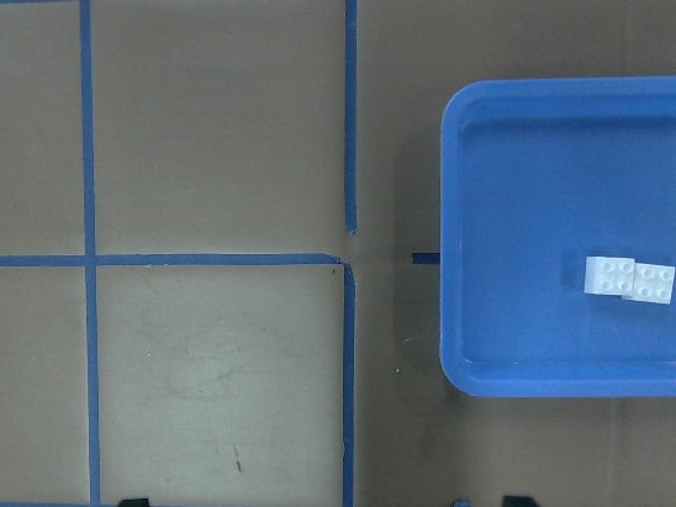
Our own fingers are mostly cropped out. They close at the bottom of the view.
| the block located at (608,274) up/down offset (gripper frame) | 40 mm up |
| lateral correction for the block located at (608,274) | right |
